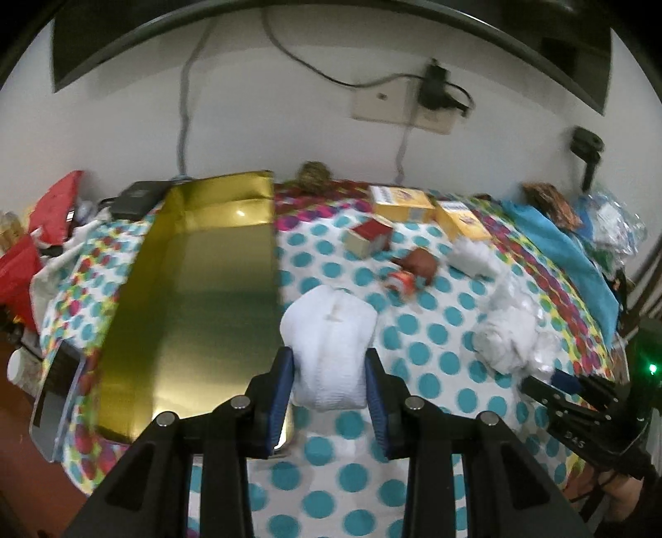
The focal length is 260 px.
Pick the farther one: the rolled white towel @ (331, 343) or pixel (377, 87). Pixel (377, 87) lies farther out.
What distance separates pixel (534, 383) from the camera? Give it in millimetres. Depth: 166 mm.
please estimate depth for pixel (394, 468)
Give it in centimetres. I'd say 15.3 cm.
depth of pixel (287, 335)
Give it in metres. 0.120 m, roughly.
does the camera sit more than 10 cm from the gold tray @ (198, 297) yep
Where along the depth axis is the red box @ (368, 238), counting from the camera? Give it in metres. Its depth is about 0.267 m.
